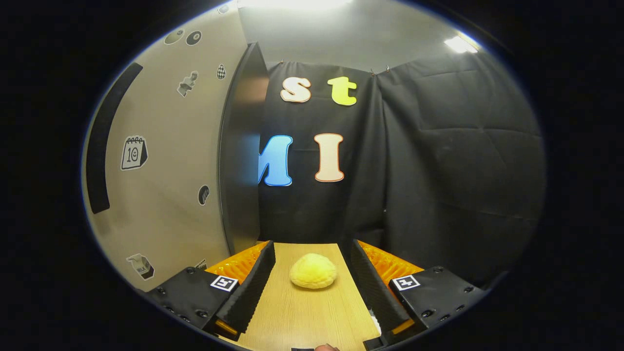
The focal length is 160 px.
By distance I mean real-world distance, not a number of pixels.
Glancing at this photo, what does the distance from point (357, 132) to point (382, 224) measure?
0.637 m

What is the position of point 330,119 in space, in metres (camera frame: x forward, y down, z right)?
(0.857, -0.403, 0.102)

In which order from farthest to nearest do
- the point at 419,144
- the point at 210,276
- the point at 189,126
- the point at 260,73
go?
the point at 419,144, the point at 260,73, the point at 189,126, the point at 210,276

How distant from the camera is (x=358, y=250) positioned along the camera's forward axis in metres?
0.121

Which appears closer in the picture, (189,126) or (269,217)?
(189,126)

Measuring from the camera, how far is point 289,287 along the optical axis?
15.73 inches

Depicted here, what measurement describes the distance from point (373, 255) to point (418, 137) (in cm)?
81.8

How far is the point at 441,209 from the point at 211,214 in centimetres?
90.0

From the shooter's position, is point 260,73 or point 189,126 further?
point 260,73

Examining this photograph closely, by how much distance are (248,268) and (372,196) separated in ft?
2.709

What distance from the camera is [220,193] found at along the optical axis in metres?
0.337

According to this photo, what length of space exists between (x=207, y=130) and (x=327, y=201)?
715 mm

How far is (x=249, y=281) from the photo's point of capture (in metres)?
0.071

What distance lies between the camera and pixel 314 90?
84.9 cm

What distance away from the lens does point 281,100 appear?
81.7cm

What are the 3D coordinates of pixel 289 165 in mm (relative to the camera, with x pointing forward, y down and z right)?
(824, -80, -130)

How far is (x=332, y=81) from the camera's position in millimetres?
864

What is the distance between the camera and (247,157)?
50.4 centimetres

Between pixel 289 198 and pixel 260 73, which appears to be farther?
pixel 289 198

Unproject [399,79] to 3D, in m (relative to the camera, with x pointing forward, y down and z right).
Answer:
(0.693, -0.745, 0.564)

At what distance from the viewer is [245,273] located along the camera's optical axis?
0.268 ft

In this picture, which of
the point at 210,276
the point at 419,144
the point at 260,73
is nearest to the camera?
the point at 210,276

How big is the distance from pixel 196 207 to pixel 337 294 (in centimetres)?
48.8
